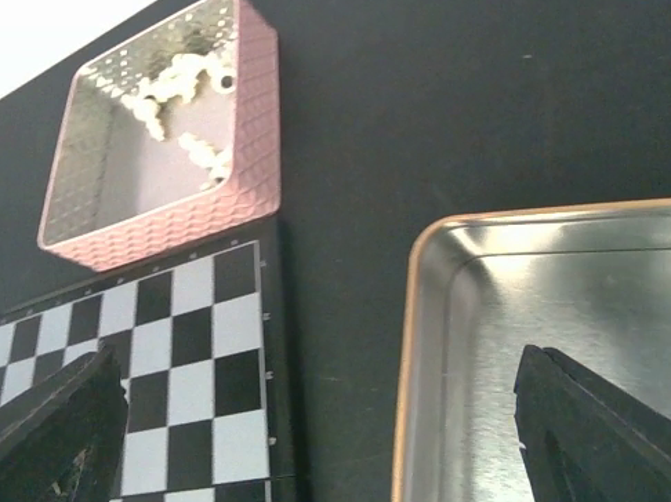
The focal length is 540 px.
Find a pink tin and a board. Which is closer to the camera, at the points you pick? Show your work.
Pink tin: pixel (166, 156), depth ~ 42.0 cm
Board: pixel (191, 322), depth ~ 32.0 cm
Comparison: 32.0 < 42.0
Closer: board
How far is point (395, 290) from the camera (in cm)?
28.1
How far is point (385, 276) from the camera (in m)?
0.287
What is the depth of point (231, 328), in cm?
30.4
